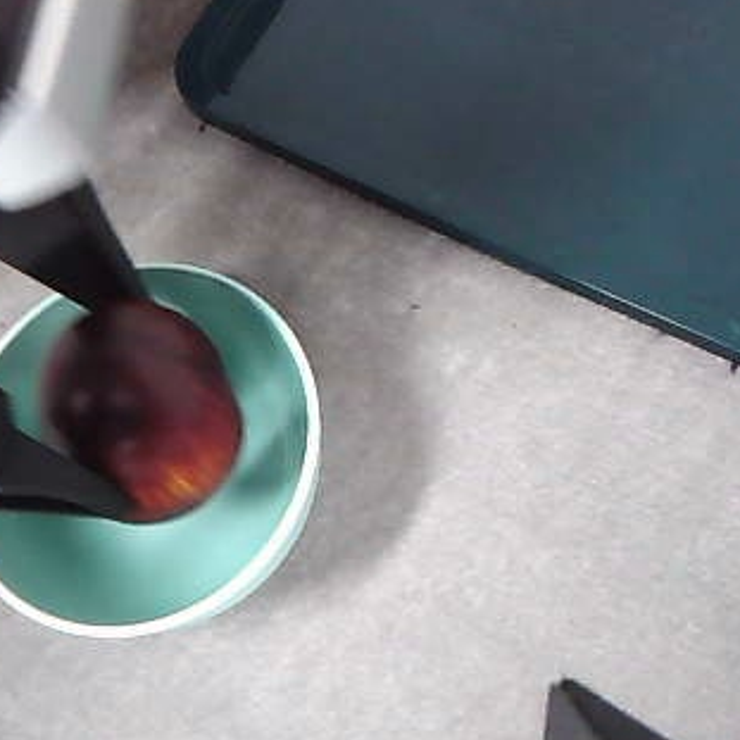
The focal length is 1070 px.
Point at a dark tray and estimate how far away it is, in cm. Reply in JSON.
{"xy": [703, 108], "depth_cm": 36.3}
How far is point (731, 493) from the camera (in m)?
0.326
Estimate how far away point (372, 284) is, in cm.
38.1
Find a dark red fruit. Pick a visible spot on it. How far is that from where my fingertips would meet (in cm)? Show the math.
Where the fingertips would meet: pixel (258, 718), depth ≈ 12.3 cm
Dark red fruit: pixel (139, 398), depth ≈ 28.8 cm
Ahead = object depth - fingertip depth = 28.8 - 12.3 = 16.5 cm
Right of the fingertips ≈ -3.1 cm
Down from the fingertips ≈ -4.6 cm
Total distance = √(ahead² + right² + down²) = √(16.5² + (-3.1)² + (-4.6)²) = 17.4 cm
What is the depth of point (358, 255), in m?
0.387
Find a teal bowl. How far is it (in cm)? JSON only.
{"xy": [91, 577], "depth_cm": 35.6}
